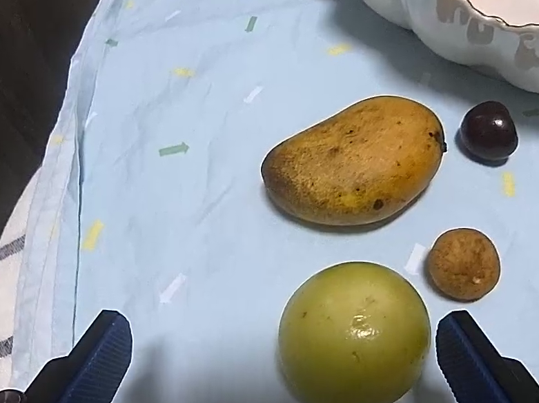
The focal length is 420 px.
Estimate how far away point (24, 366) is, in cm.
14.1
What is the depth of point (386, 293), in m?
0.113
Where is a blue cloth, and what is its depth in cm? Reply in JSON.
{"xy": [165, 76], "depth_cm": 23.3}
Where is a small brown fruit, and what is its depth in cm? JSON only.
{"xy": [463, 264], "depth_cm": 13.7}
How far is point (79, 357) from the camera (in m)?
0.085
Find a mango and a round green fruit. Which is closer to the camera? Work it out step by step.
Mango: at (353, 162), depth ≈ 15.2 cm
Round green fruit: at (353, 338), depth ≈ 10.6 cm
Comparison: 10.6 < 15.2
Closer: round green fruit
